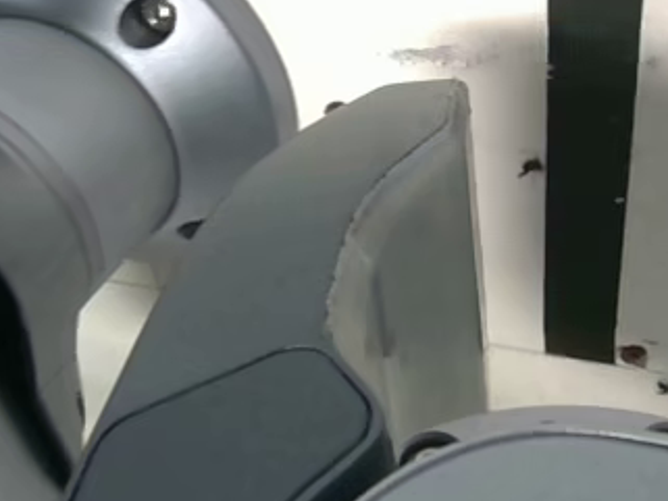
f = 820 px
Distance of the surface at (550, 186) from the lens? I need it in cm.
It's roughly 19.5cm from the lens.
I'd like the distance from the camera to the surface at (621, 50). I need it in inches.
It's roughly 6.5in from the lens.
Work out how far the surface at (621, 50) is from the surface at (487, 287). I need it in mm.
They're about 81mm apart.
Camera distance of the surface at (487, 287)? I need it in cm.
Estimated at 22.4cm.
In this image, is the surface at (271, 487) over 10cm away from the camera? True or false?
false
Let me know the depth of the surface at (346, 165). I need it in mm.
Roughly 97mm.
